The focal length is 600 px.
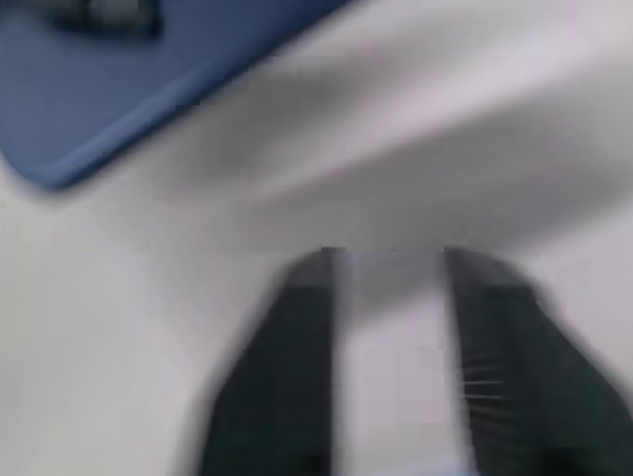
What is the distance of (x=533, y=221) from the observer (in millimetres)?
207

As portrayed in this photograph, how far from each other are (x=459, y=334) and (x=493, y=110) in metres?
0.185

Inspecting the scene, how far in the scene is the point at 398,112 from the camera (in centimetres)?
25.6

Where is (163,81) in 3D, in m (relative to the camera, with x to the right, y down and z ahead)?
(-0.037, -0.038, 0.146)

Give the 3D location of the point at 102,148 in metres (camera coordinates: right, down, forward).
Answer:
(-0.050, -0.021, 0.143)

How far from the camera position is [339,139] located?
0.249 meters

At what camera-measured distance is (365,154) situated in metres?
0.241

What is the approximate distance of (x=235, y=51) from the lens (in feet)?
0.476

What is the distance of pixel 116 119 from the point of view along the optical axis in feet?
0.476

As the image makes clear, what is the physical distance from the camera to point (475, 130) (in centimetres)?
24.3

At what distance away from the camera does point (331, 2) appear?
0.146 metres

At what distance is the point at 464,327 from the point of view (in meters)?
0.083

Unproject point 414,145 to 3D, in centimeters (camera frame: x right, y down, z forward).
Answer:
(3.9, -3.7, 24.1)
